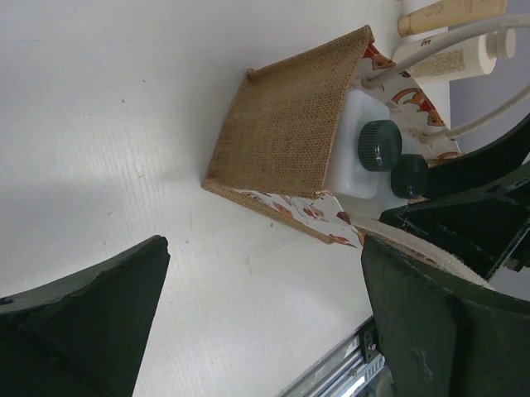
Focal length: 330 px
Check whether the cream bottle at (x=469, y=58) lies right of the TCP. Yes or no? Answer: yes
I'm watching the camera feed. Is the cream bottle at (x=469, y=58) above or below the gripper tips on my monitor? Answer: above
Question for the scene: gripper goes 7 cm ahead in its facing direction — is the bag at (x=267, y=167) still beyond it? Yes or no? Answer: yes
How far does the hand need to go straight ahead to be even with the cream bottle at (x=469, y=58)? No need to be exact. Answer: 34 cm
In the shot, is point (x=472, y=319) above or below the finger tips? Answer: below
